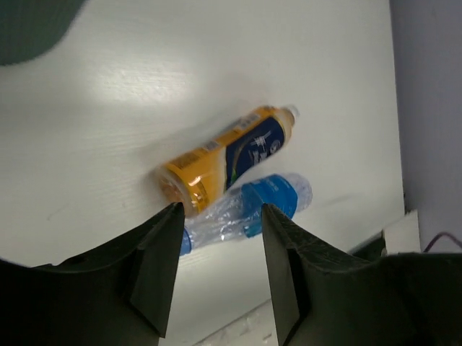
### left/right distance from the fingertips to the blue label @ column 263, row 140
Right 43 mm.

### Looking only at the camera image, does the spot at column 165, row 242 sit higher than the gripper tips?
No.

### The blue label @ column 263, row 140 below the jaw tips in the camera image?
No.

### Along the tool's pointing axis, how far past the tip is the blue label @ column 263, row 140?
About 163 mm.

